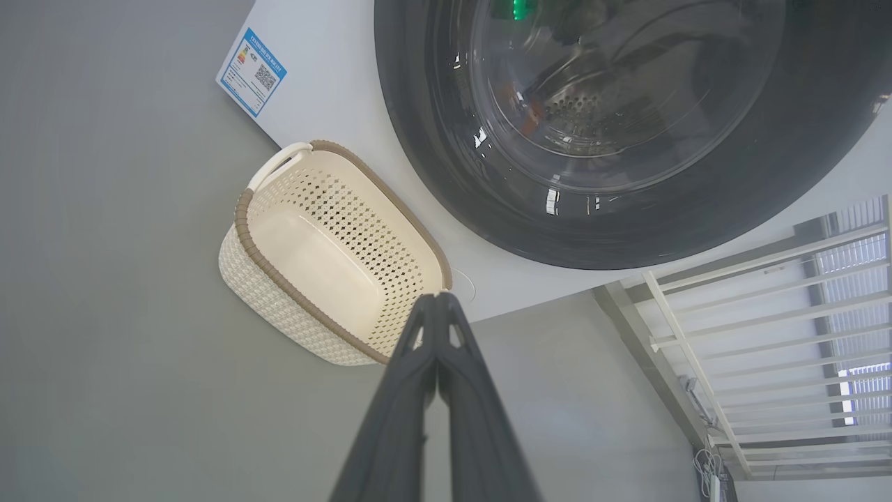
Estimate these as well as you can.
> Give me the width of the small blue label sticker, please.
6.6 centimeters.
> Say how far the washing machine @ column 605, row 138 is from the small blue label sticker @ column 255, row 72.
43.8 centimeters.
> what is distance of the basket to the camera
53.3 centimeters.
